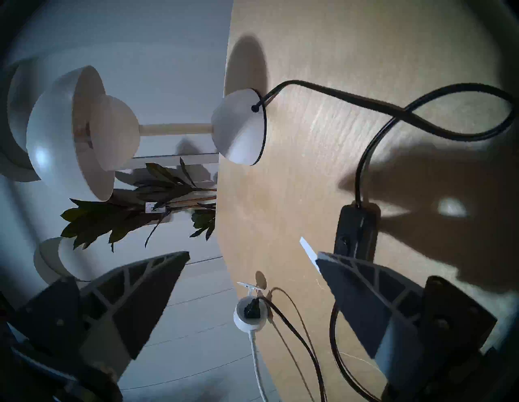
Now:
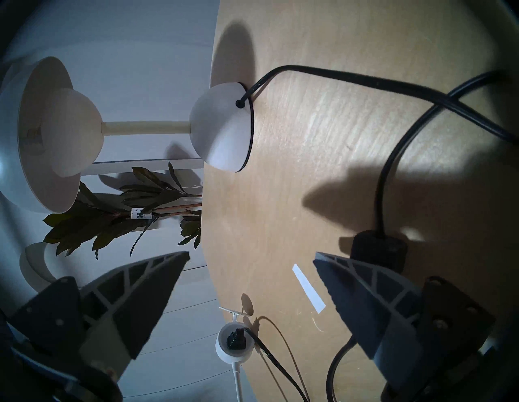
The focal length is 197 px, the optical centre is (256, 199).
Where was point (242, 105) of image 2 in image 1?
[257, 110]
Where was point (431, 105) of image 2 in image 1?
[391, 117]
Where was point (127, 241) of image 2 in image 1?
[142, 234]
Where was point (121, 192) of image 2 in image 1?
[135, 187]
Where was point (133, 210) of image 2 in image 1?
[147, 204]
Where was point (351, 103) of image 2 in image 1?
[341, 113]
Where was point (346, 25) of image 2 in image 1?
[339, 52]
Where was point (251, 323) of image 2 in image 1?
[265, 295]
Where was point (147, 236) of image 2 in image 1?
[160, 229]
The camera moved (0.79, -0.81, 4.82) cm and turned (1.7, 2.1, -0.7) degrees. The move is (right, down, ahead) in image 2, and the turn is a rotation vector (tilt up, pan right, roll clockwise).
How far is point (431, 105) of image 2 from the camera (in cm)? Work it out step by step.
In image 1: (391, 117)
Lens distortion: too large to triangulate
Depth by eye ~ 7.2 cm
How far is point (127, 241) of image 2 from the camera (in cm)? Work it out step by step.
In image 1: (142, 234)
Lens distortion: too large to triangulate
Depth by eye ~ 165.9 cm
